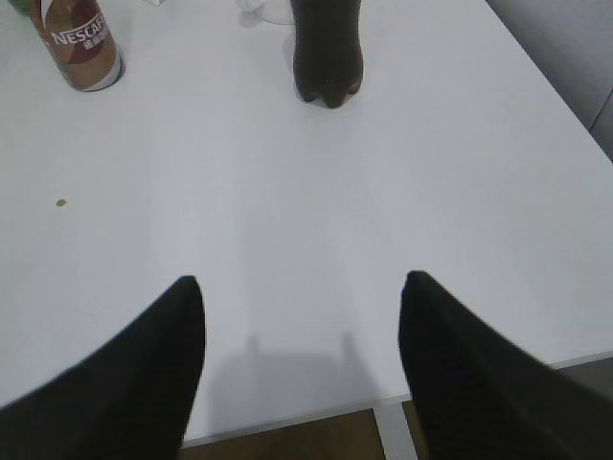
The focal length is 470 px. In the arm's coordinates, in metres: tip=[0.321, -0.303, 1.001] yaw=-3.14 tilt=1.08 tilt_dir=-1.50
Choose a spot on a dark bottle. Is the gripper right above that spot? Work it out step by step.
Dark bottle: pixel (326, 49)
Where the gripper would land: (339, 448)
Error right in the picture ≈ 0.009 m, after correcting for the viewing angle (in raw pixels, the point is left of the landing spot)
Error up in the picture ≈ 0.259 m
Picture right, in the arm's axes = (cos(yaw), sin(yaw)) = (cos(-3.14), sin(-3.14)) = (-1.000, -0.002)
Picture up, in the arm's axes = (-sin(yaw), cos(yaw)) = (0.002, -1.000)
Move = error right × picture right + error up × picture up = 0.009 × (-1.000, -0.002) + 0.259 × (0.002, -1.000) = (-0.008, -0.259) m
Goal = tip + move = (0.321, -0.303) + (-0.008, -0.259) = (0.313, -0.562) m
Length of the move = √((-0.008)² + (-0.259)²) = 0.259 m
Lined up (within 0.02 m)? 0.259 ≥ 0.02, so no
